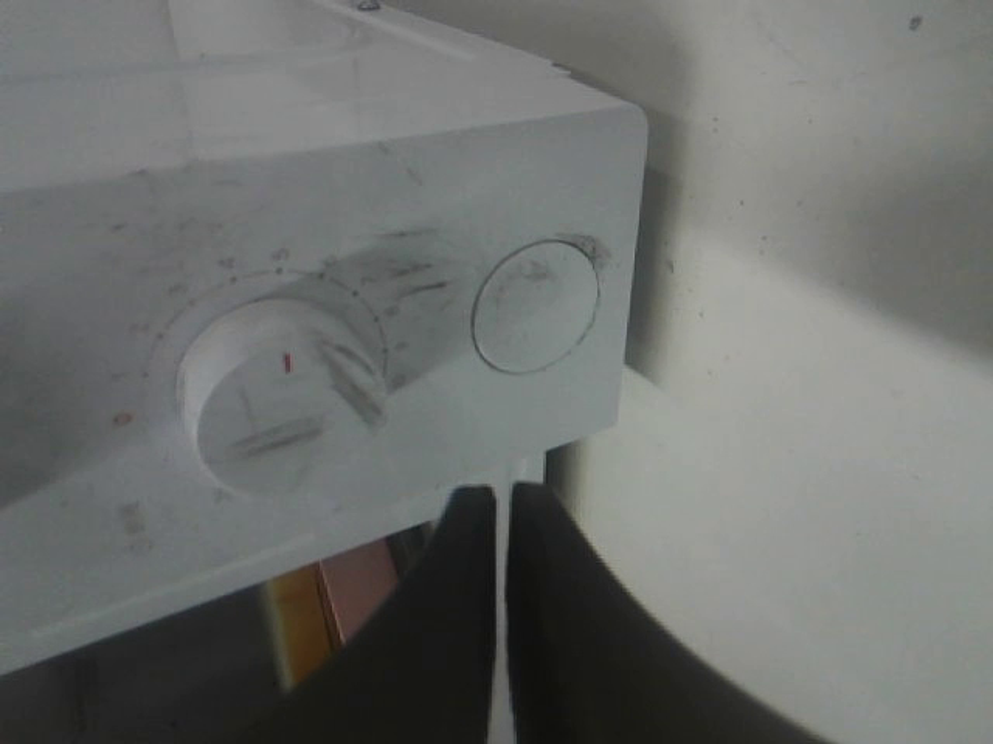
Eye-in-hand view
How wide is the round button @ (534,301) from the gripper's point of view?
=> 34 mm
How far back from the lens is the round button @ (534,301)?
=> 181 mm
